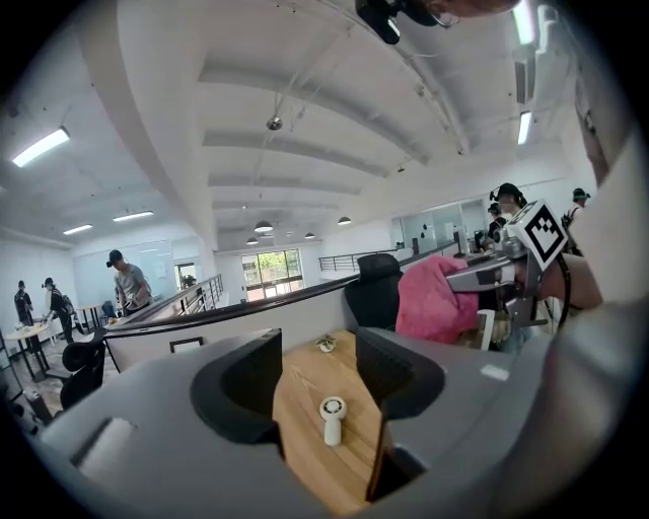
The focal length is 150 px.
Work out how far the spot at pixel column 413, row 177 is from the camera's viewpoint.
4.26 m
Work out how far the spot at pixel column 321, row 171 is from the camera's viewpoint.
4.35 m
Work out how far the spot at pixel column 186, row 199 is from the camera's viewpoint.
1.67 m
